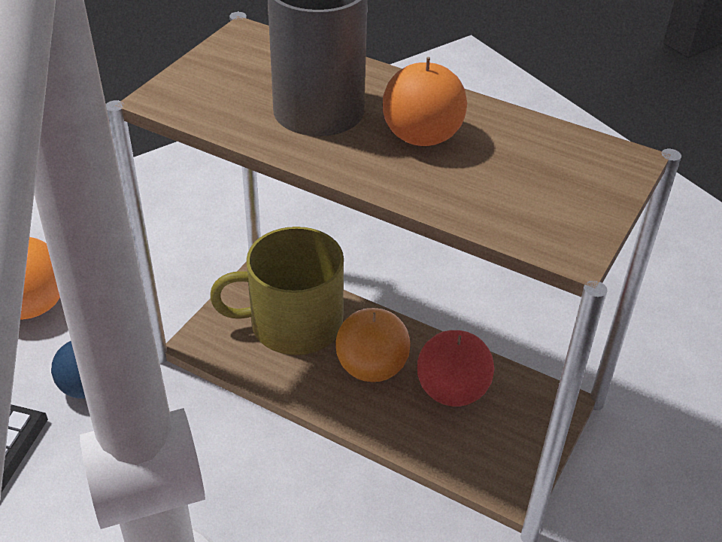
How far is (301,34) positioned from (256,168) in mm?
101

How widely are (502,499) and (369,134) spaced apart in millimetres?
329

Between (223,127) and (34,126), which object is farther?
(223,127)

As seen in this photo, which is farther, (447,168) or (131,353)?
(447,168)

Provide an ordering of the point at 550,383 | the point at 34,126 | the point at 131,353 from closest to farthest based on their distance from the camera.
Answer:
the point at 34,126
the point at 131,353
the point at 550,383

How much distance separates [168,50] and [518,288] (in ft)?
7.81

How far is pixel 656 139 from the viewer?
9.270 feet

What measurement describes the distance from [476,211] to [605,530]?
324mm

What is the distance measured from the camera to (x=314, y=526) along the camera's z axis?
2.611 feet

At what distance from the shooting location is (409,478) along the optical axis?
0.83 metres

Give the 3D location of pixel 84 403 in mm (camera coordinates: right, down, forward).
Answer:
(-255, 122, 883)

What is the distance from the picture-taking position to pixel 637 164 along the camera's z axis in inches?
27.08

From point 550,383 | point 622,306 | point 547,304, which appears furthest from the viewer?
point 547,304

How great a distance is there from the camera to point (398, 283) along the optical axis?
1008mm

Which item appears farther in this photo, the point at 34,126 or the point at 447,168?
the point at 447,168

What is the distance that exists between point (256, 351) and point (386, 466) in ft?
0.57

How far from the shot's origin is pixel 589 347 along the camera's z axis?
0.62m

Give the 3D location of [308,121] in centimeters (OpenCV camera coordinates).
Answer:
(-3.8, -10.8, 69.6)

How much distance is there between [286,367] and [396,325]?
0.12 metres

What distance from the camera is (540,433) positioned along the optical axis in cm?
85.6

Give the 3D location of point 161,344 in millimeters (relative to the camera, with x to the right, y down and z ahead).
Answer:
(-188, 69, 904)

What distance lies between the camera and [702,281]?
3.348 ft

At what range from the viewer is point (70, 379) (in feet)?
2.80
